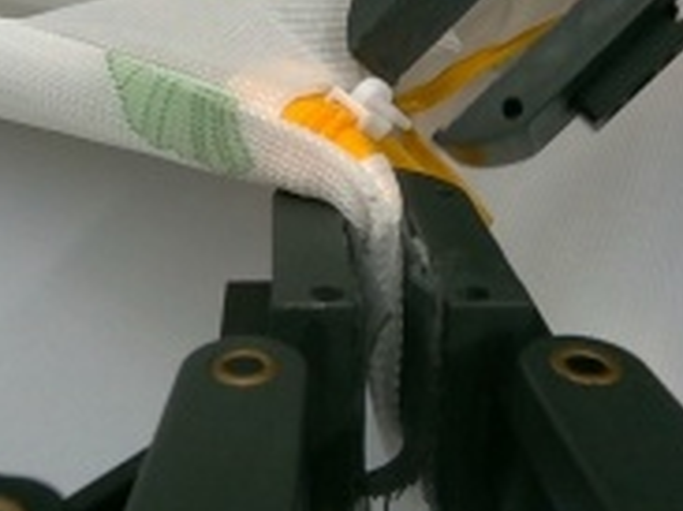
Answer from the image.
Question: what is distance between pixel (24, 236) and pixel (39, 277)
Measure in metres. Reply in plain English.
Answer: The distance of pixel (24, 236) from pixel (39, 277) is about 0.010 meters.

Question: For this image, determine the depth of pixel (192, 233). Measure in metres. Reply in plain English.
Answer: Pixel (192, 233) is at a depth of 0.176 meters.

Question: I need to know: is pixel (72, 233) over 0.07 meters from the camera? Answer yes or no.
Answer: yes

